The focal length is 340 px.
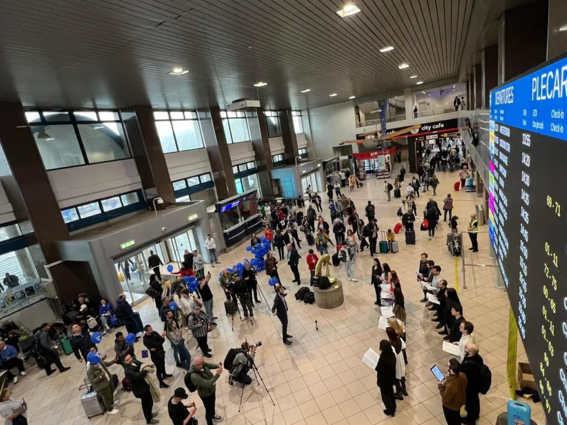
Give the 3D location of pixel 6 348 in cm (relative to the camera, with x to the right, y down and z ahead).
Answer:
(-711, 352, 880)

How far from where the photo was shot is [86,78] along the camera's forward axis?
9833mm

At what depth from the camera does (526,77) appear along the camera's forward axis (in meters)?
2.47

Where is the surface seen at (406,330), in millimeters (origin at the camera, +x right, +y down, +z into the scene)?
(2941, 2825, 7898)

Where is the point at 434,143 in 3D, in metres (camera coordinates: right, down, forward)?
(22.11, -9.97, 49.04)

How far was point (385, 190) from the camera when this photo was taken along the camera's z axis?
2204 cm

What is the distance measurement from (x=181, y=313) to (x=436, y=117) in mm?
24625

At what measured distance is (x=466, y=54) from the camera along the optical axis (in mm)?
13510

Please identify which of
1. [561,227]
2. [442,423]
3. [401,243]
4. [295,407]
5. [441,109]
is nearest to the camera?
[561,227]

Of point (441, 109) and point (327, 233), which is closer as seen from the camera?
point (327, 233)

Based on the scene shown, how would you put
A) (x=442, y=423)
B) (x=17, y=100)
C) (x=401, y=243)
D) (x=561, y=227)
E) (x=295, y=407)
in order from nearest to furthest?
(x=561, y=227)
(x=442, y=423)
(x=295, y=407)
(x=17, y=100)
(x=401, y=243)

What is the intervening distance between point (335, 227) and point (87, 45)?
32.4ft

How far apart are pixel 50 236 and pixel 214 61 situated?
8.23 meters

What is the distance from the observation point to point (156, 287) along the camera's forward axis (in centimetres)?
1100

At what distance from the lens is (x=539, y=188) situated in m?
2.25

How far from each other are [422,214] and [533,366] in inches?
622

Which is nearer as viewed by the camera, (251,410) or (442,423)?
(442,423)

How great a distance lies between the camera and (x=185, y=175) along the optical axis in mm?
18895

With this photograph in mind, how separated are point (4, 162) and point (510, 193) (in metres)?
13.7

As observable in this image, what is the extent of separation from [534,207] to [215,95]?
14917mm

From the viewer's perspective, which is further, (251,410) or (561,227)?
(251,410)

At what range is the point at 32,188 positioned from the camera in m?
11.5

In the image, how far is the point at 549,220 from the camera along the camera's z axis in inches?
80.3
